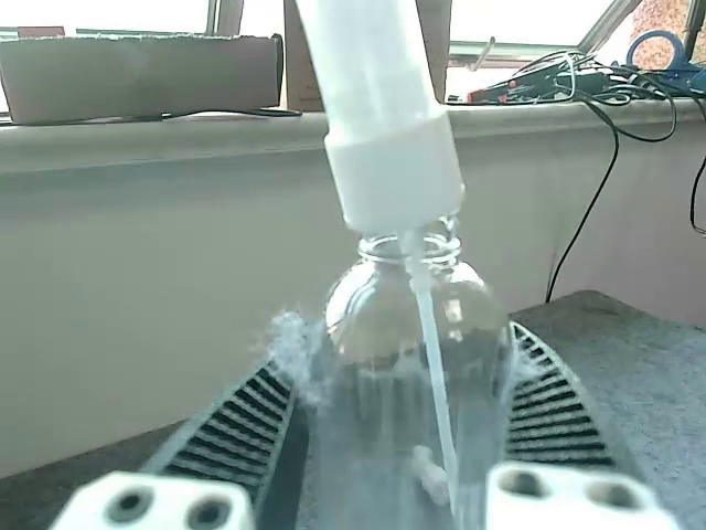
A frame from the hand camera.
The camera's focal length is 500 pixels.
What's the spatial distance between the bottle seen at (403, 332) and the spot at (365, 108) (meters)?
About 0.044m apart.

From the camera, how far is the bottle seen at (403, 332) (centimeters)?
About 10.0cm.

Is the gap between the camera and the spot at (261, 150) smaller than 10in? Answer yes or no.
No.

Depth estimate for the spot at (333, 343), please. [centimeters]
The camera is 10.6cm from the spot at (333, 343).

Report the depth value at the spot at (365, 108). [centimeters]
Approximately 8.7cm.

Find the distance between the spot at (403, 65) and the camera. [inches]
That's 3.4in.

